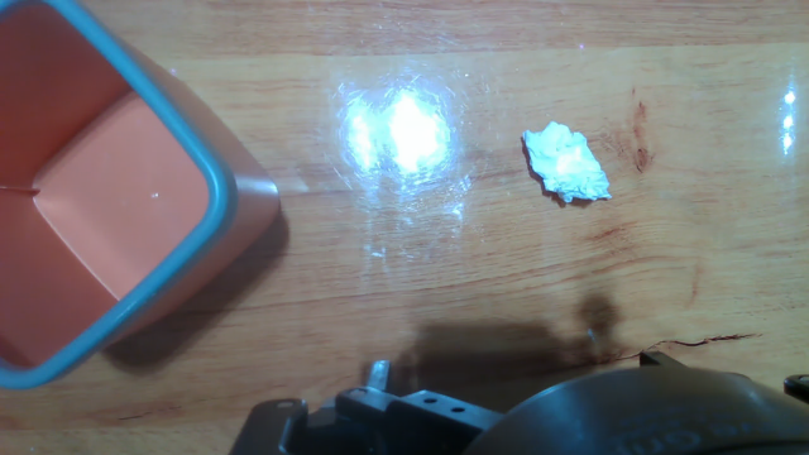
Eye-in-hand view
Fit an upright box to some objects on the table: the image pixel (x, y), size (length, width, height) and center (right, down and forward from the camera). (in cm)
crumpled white paper: [568, 167]; [6.4, 4.1, 2.3]; [11.5, -4.5, 41.1] cm

